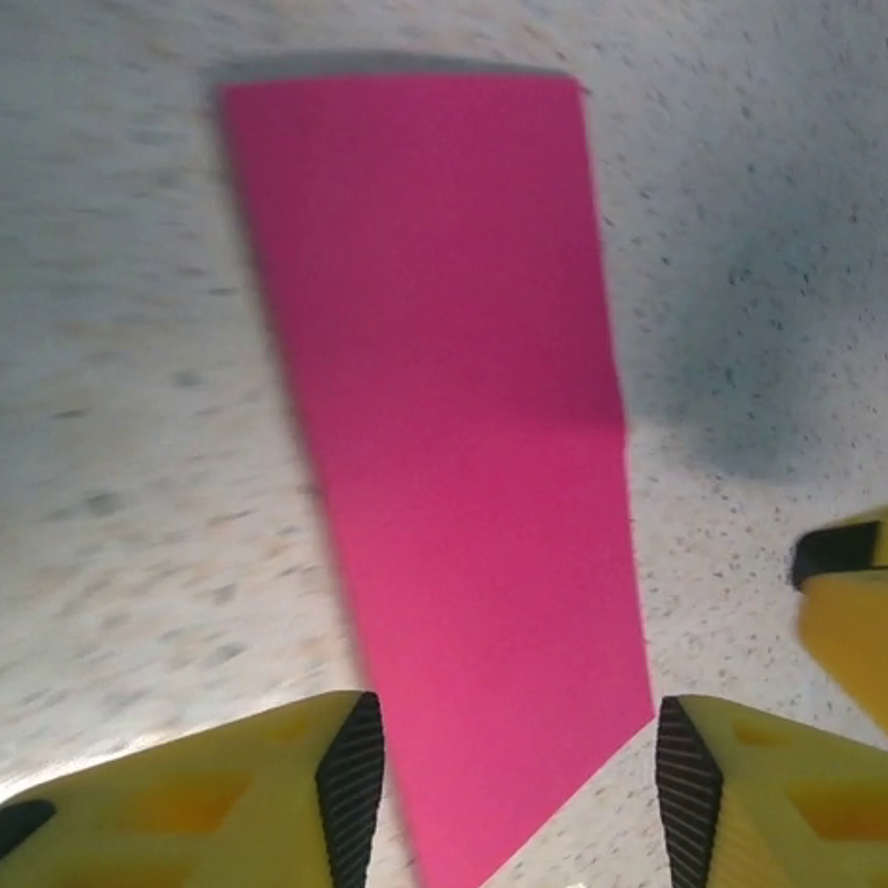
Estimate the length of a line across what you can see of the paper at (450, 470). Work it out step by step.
Real span: about 19.8 cm
Opposite edges: (397, 77), (504, 861)
Apparent span = sqrt((504 - 397)^2 + (861 - 77)^2) = 791 px
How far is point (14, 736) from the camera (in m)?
0.123
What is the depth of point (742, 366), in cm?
25.1
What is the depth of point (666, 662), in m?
0.241
